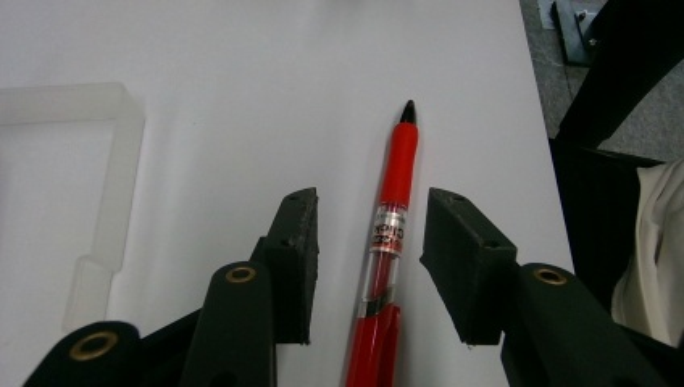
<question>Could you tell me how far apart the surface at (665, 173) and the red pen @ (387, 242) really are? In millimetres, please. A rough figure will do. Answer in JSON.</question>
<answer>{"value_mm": 259}</answer>
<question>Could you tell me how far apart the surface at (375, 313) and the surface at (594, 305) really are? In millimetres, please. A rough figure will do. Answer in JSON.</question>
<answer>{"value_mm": 69}</answer>
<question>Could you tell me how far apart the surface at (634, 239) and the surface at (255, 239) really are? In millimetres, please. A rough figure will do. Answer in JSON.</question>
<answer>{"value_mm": 251}</answer>
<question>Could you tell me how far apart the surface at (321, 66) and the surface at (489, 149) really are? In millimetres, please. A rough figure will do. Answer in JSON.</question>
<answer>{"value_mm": 90}</answer>
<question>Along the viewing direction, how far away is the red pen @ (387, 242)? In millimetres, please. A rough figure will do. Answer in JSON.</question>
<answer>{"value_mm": 127}</answer>
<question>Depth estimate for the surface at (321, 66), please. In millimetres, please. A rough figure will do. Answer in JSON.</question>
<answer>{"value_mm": 176}</answer>
